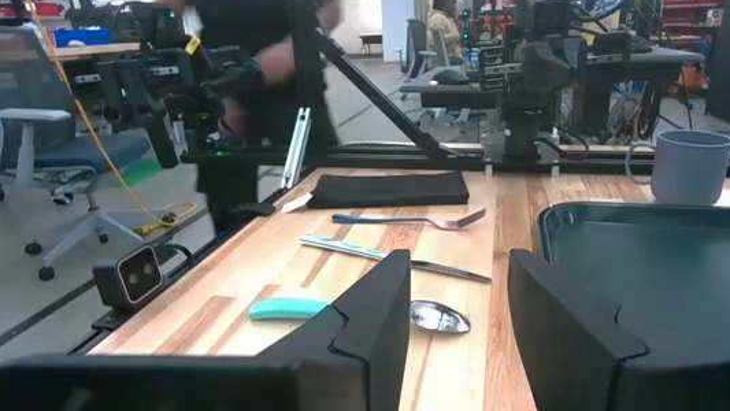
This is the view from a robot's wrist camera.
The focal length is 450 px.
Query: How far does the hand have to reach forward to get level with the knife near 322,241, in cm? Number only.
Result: 36.0
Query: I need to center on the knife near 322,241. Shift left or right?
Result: left
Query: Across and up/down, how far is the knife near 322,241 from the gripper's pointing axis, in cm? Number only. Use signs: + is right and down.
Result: -11.9, 17.9
